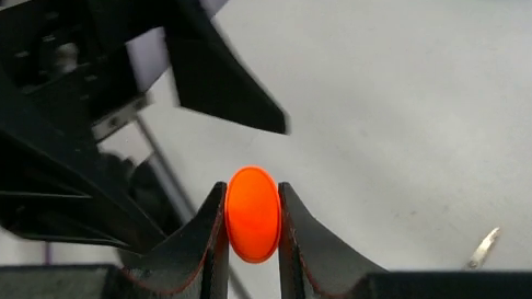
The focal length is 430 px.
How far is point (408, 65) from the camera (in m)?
0.49
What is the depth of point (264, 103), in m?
0.23
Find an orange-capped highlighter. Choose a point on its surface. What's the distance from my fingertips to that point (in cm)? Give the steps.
Where the fingertips would meet: pixel (255, 183), depth: about 14.9 cm
Orange-capped highlighter: pixel (252, 204), depth: about 12.1 cm
Ahead = object depth - fingertip depth = 12.1 - 14.9 = -2.8 cm
Right of the fingertips: about -0.1 cm
Down from the fingertips: about 0.3 cm
Straight-line distance = sqrt(ahead^2 + right^2 + down^2) = sqrt((-2.8)^2 + (-0.1)^2 + 0.3^2) = 2.8 cm
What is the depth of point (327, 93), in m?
0.53
